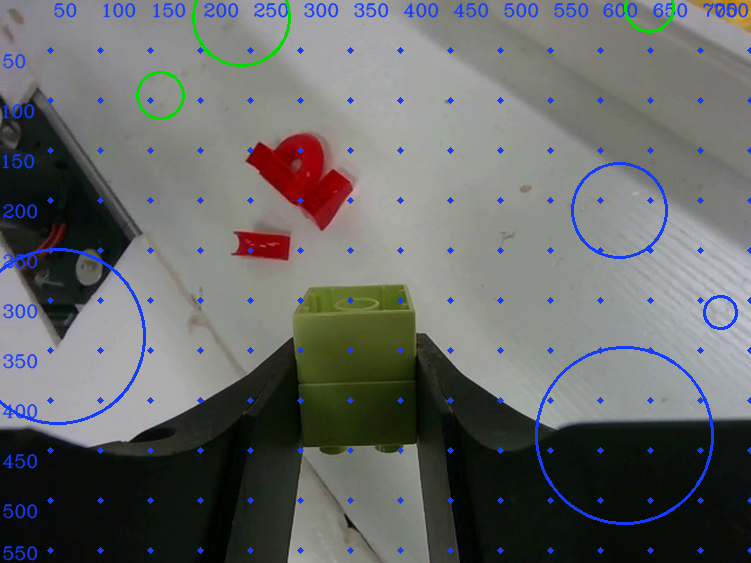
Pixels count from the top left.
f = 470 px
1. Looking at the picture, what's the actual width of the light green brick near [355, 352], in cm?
3.1 cm
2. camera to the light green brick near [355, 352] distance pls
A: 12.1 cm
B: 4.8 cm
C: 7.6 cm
A: 12.1 cm
